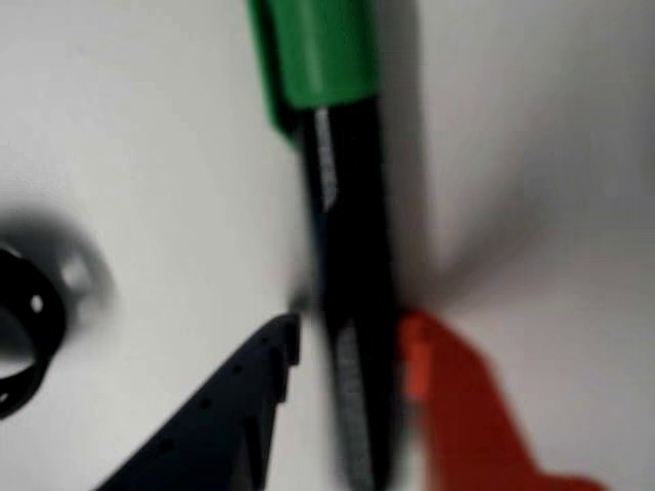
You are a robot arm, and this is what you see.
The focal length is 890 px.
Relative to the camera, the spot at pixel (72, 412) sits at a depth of 12.7cm.
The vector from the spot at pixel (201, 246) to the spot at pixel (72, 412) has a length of 3.3cm.
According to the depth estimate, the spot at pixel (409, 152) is 11.0cm from the camera.
